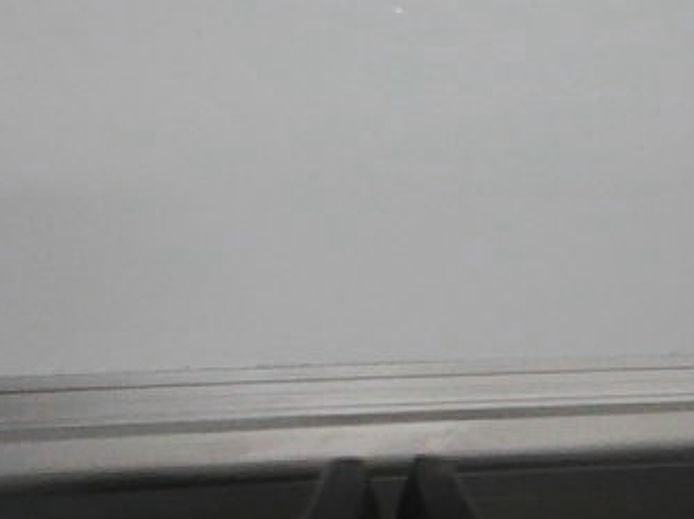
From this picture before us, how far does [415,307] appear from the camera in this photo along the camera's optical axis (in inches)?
7.57

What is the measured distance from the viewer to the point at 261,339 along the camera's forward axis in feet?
0.61

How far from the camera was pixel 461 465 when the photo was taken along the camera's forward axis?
0.18 m

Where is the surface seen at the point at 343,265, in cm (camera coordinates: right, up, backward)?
(-0.1, -0.1, -19.3)

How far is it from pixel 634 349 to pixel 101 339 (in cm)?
9.9

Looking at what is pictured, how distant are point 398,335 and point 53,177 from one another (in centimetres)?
6.9

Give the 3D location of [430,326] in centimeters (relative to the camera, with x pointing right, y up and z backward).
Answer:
(1.5, -1.2, -19.2)

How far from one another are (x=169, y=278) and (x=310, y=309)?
0.03m

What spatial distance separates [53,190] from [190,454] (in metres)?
0.05

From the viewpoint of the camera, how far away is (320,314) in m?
0.19

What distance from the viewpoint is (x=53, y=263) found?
0.611ft

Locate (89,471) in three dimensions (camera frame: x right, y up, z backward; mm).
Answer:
(-43, -36, -177)

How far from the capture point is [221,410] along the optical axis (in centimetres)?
18.4

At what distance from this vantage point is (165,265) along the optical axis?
18.9cm

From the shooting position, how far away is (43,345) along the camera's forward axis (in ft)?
0.60

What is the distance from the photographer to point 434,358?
190 millimetres

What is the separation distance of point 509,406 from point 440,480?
87 mm

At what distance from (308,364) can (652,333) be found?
6.7 cm
